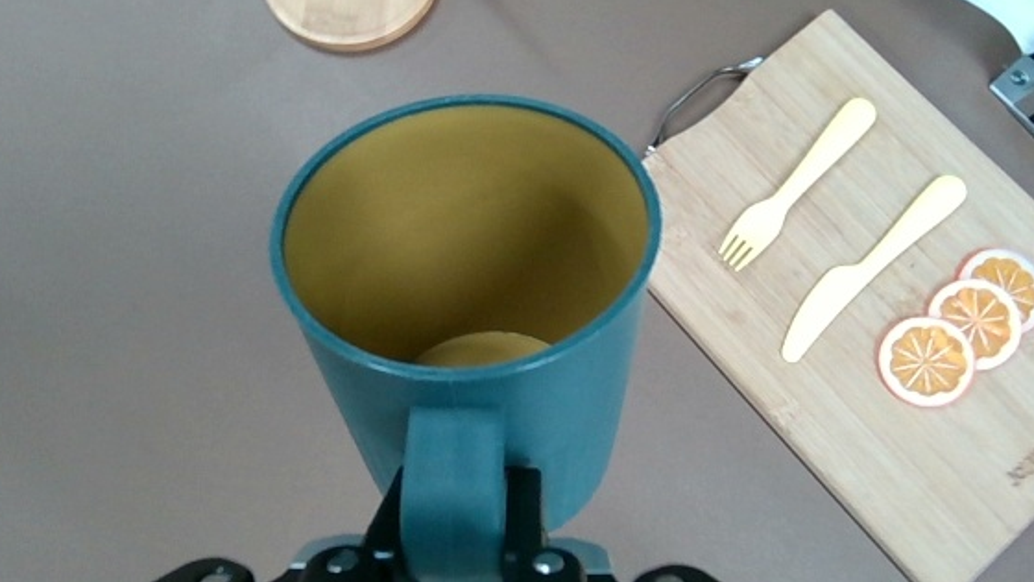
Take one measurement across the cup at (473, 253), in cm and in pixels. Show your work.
Actual span: about 11.3 cm
Edge pixels: (407, 106), (585, 500)
Apparent span = sqrt((585 - 407)^2 + (500 - 106)^2) = 432 px
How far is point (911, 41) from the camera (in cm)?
52.7
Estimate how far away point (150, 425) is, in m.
0.47
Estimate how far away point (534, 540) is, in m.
0.13
